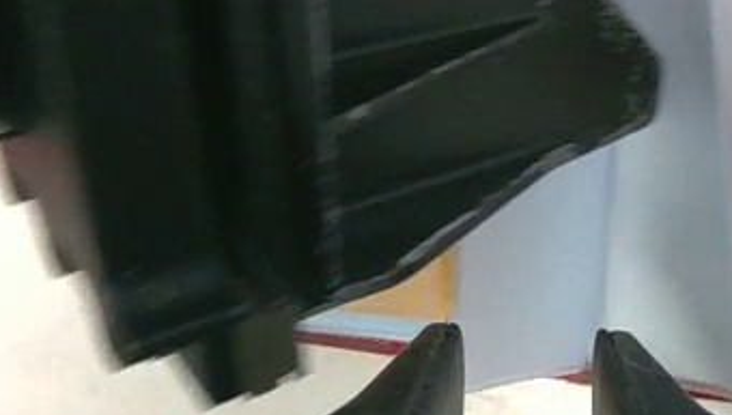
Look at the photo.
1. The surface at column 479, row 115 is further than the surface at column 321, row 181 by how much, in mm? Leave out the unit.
29
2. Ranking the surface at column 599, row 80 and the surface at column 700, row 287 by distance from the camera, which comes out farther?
surface at column 700, row 287
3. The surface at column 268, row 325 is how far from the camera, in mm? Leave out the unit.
91
